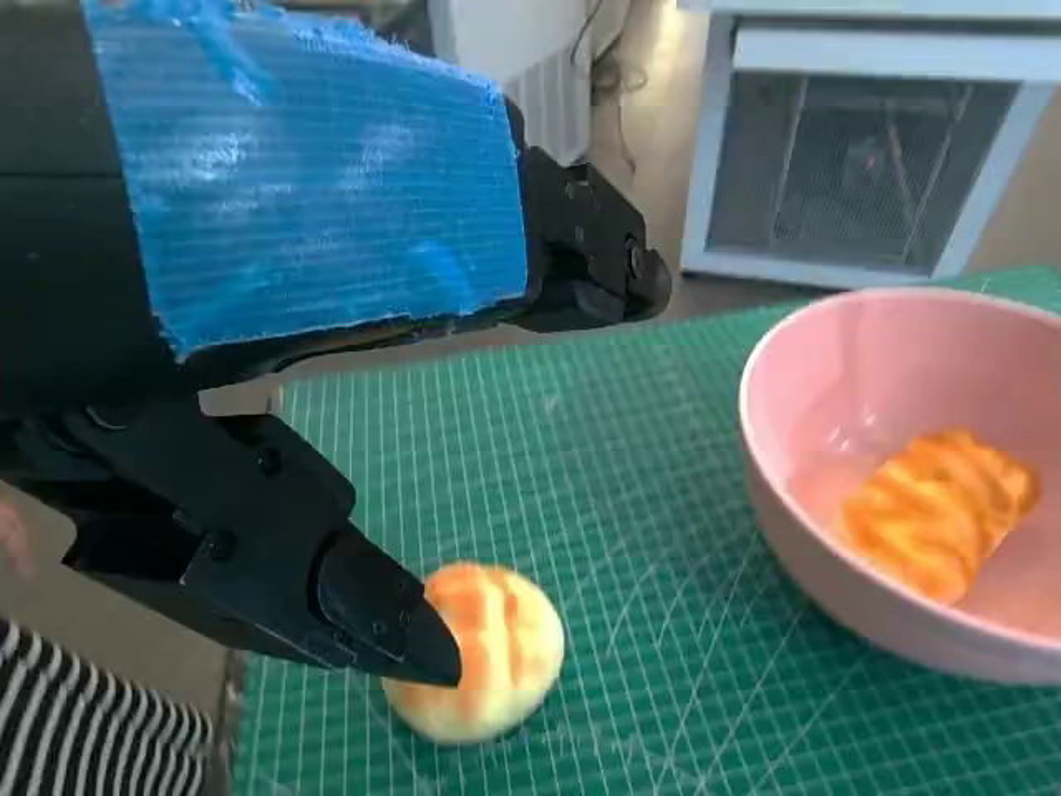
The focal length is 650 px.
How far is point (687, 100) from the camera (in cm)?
240.2
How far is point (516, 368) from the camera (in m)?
0.447
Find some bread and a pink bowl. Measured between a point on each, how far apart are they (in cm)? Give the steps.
Bread: pixel (503, 621), depth ≈ 27.1 cm
Pink bowl: pixel (864, 372), depth ≈ 34.9 cm
Difference in the image plane ≈ 22.0 cm
Depth difference = 34.9 − 27.1 = 7.8 cm
Total distance = √(difference in the image plane² + depth difference²) = √(22.0² + 7.8²) = 23.3 cm
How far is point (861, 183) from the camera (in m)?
1.284
